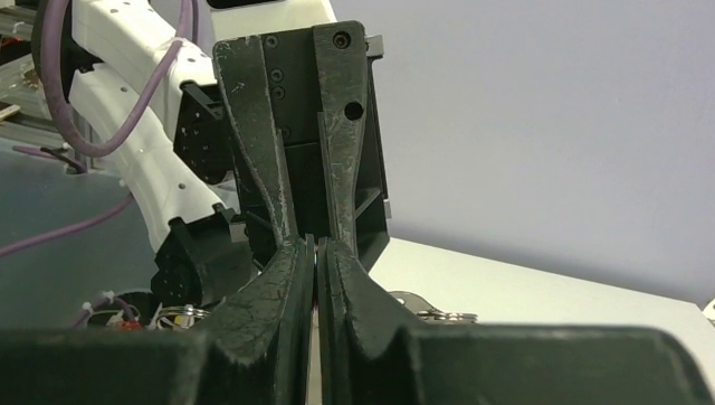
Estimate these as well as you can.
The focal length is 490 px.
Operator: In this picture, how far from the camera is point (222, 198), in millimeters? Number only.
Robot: 473
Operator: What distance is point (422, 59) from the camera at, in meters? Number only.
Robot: 0.632
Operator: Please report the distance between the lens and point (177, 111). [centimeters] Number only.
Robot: 34.6
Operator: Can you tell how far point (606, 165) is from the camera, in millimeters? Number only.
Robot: 711
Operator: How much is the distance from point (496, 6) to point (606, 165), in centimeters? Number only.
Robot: 28.6
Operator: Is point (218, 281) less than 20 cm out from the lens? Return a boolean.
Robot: false
